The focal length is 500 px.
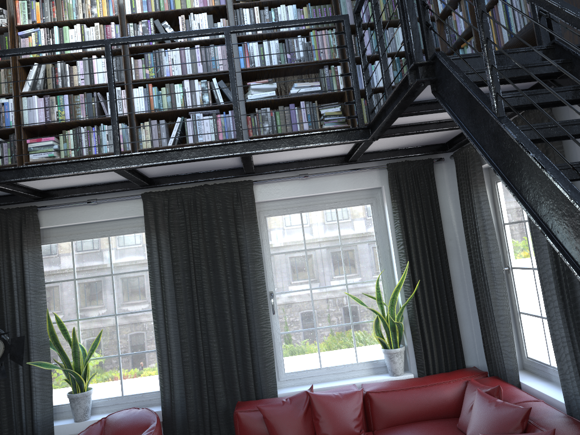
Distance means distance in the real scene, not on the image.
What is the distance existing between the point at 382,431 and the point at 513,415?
1087 mm

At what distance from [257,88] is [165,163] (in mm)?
1190

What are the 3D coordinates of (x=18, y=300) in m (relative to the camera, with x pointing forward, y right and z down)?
(4.02, -2.17, 0.83)

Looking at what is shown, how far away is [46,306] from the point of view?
412 cm

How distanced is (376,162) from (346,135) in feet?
3.32

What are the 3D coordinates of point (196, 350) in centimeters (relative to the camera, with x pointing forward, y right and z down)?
(408, -76, 125)

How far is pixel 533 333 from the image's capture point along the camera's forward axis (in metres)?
3.71

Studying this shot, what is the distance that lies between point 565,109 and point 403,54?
1.78 metres

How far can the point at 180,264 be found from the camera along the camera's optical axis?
414 centimetres

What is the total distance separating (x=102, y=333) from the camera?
429 centimetres

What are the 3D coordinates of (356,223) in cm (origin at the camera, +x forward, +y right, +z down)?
(449, 59, 23)

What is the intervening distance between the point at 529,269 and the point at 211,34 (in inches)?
111

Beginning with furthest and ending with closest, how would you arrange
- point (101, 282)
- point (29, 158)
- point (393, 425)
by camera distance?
point (101, 282)
point (29, 158)
point (393, 425)

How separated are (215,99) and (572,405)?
3.26m

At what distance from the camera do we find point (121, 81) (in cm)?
414

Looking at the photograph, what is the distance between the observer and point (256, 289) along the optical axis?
13.5ft

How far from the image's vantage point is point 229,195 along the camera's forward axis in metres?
4.22

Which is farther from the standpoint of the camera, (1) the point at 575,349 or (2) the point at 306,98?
(2) the point at 306,98

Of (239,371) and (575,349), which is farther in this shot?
(239,371)

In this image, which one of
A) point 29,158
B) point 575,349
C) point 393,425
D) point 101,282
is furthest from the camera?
point 101,282

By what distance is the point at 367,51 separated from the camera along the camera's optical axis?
14.0 ft

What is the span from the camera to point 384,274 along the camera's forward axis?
4.41 m

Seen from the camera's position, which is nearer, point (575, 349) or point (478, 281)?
point (575, 349)
